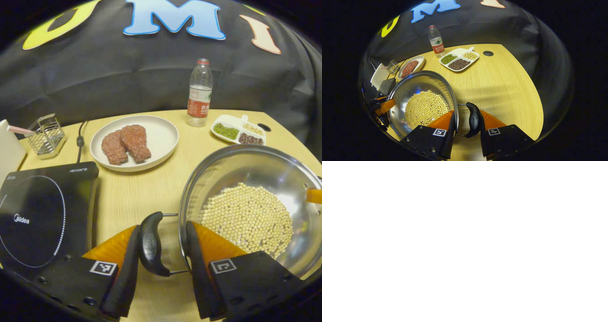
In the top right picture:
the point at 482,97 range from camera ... 193 mm
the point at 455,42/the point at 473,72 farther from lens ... The point at 455,42
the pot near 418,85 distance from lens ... 216 mm
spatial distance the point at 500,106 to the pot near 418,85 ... 275 mm
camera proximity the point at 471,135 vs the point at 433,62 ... The point at 471,135
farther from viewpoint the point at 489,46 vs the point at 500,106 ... The point at 489,46
